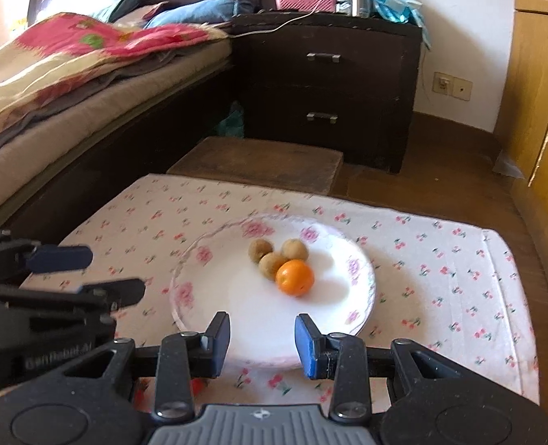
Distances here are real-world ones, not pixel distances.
What is the Euclidean distance between the spot at pixel [457, 181] and the spot at pixel [207, 94]?
Approximately 87.8 centimeters.
How much is the distance from the spot at pixel [213, 202] to the spot at pixel [509, 254]?
41.8 centimeters
If you stretched a string from the spot at pixel [46, 210] straight to the spot at pixel [474, 335], how long would it be?
55.5 centimeters or so.
How far is the spot at pixel [46, 210] from me, looking through this camera?
It's about 35.2 centimeters away.
